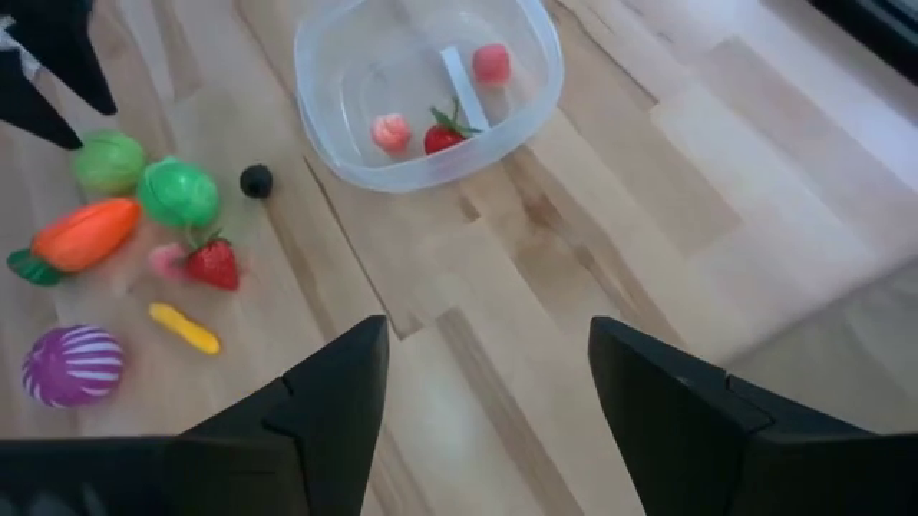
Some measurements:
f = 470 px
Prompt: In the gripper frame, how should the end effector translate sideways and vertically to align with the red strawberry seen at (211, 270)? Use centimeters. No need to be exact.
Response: 18 left, then 6 down

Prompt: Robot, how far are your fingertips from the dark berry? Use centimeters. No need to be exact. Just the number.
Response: 29

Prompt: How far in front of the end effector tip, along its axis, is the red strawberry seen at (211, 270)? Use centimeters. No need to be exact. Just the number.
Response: 19

